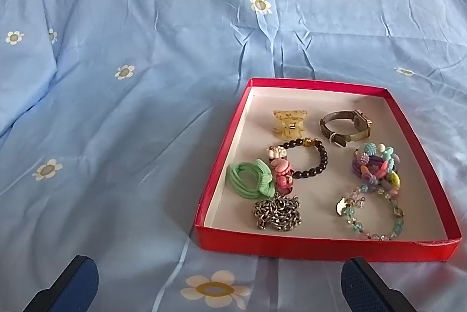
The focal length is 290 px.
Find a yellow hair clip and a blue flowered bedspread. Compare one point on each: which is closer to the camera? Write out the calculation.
Yellow hair clip: at (289, 122), depth ≈ 32.5 cm
Blue flowered bedspread: at (138, 78), depth ≈ 55.6 cm
Comparison: 32.5 < 55.6
Closer to the camera: yellow hair clip
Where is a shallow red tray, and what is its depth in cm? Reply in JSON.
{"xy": [327, 242], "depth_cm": 18.5}
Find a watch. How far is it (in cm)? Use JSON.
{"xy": [346, 125], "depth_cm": 34.2}
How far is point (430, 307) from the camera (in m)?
0.143
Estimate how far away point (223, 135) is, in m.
0.337
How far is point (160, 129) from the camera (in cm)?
39.2
